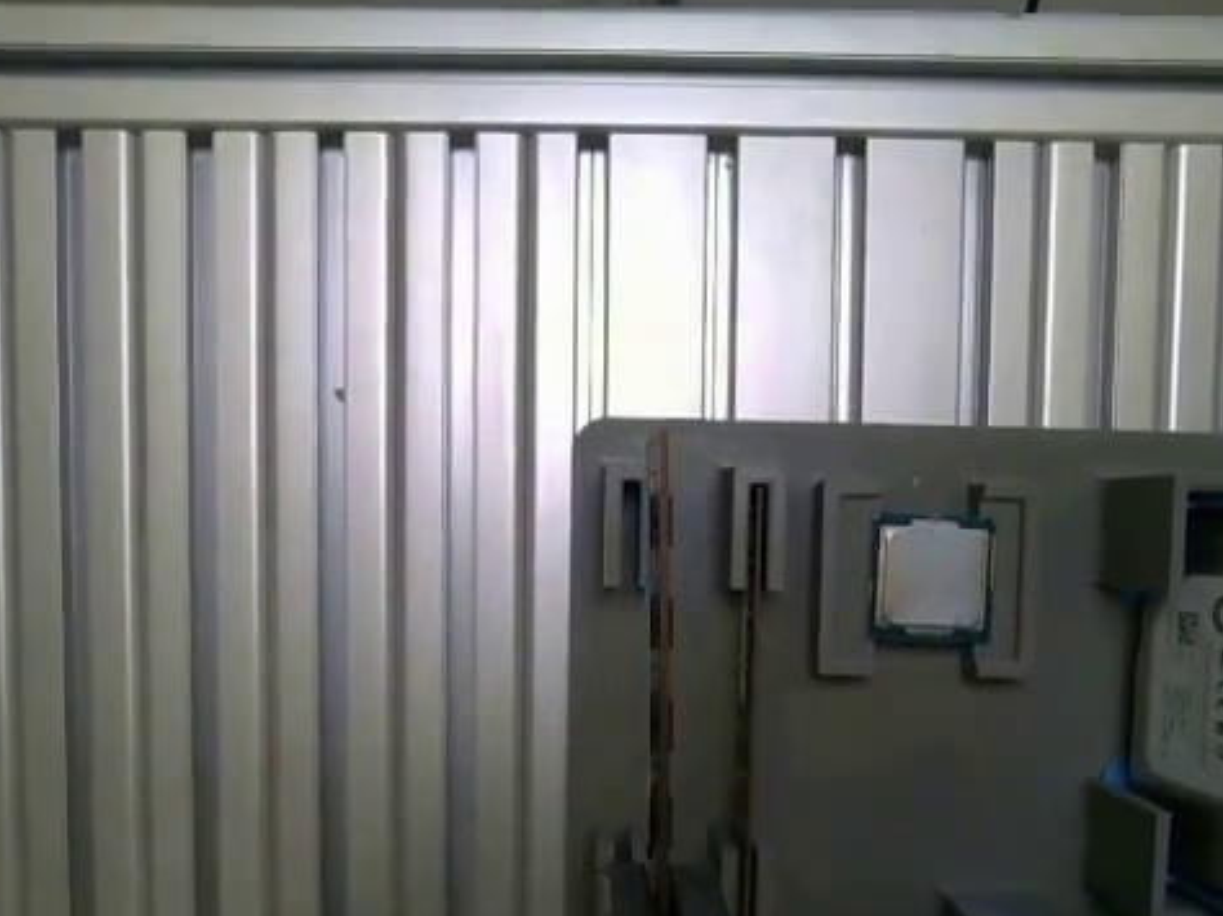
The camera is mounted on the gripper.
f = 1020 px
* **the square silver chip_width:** 33 mm
